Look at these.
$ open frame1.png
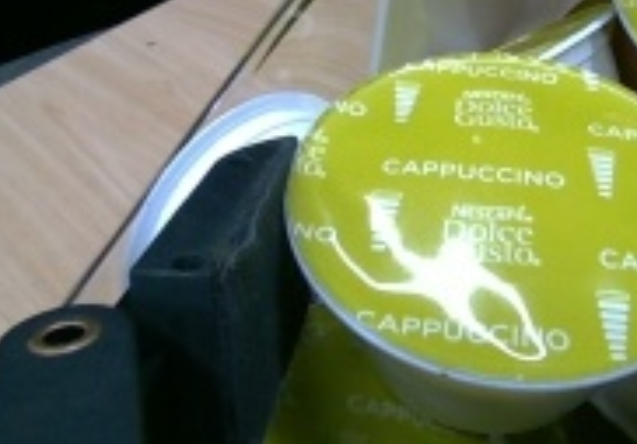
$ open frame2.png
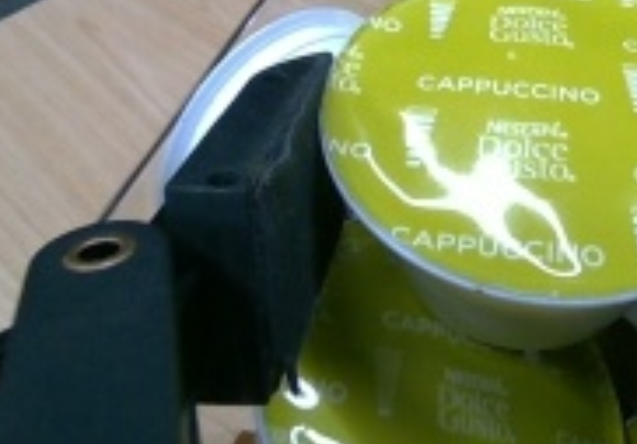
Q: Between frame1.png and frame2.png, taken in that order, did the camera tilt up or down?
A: Down
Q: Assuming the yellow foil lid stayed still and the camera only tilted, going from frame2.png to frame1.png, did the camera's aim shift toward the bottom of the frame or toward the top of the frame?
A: Toward the top of the frame
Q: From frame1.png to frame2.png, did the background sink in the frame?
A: No
